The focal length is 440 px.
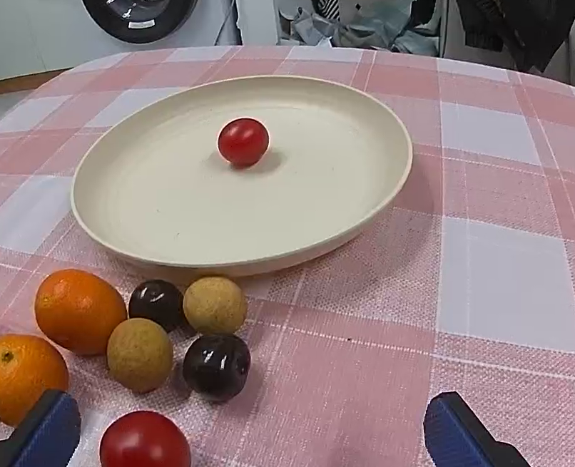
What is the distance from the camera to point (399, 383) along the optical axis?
0.176m

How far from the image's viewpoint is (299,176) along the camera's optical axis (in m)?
0.286

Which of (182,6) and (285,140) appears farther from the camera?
(182,6)

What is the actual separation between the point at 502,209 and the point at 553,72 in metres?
1.045

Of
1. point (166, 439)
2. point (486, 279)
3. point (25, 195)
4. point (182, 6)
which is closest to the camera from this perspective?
point (166, 439)

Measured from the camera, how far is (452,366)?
179mm

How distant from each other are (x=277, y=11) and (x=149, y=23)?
1.776 feet

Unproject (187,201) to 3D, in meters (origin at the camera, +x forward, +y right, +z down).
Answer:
(0.277, -0.064, -0.021)

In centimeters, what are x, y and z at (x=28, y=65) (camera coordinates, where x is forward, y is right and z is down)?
(212.7, -150.3, -104.8)

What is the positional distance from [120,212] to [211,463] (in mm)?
177

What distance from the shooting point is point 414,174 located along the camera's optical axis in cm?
28.7

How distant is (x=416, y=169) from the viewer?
0.956ft

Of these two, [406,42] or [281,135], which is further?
[406,42]

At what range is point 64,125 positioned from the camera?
40.9 centimetres

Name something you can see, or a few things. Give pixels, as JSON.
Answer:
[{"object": "cream plate", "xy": [161, 249]}]

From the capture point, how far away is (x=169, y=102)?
0.342 metres

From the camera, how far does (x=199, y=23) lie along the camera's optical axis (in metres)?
1.613

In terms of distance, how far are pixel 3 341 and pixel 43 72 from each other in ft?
8.372
